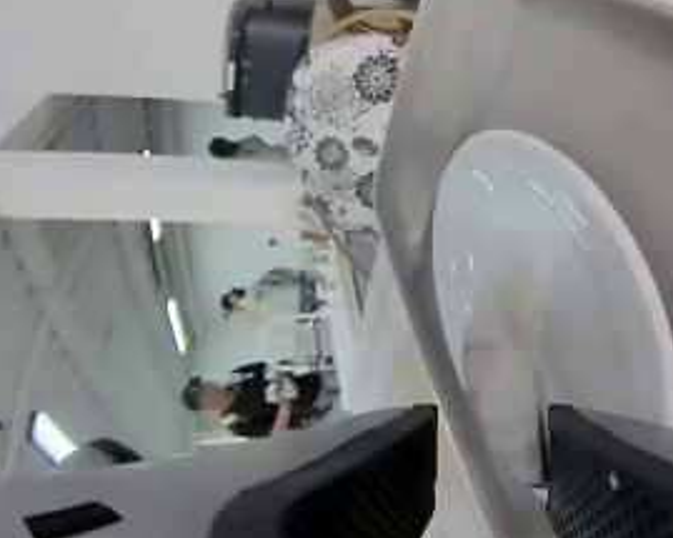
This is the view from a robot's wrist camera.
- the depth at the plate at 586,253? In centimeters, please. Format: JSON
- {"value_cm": 9.5}
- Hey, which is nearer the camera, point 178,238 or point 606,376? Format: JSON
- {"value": "point 606,376"}
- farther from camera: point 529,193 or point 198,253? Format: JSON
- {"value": "point 198,253"}
